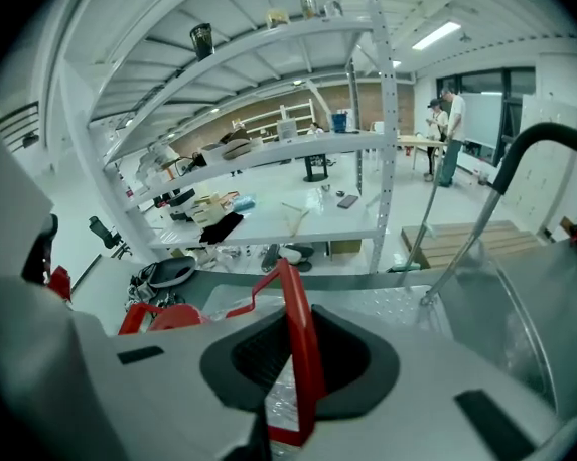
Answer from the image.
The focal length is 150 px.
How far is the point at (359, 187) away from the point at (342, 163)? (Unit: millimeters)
3146 millimeters
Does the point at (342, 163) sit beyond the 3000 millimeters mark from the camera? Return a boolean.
true
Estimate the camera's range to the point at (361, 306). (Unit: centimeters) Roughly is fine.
52 centimeters
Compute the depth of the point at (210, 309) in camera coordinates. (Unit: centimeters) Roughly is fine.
67 centimeters
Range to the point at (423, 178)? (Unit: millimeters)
2264 millimeters
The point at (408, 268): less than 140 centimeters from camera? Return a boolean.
true
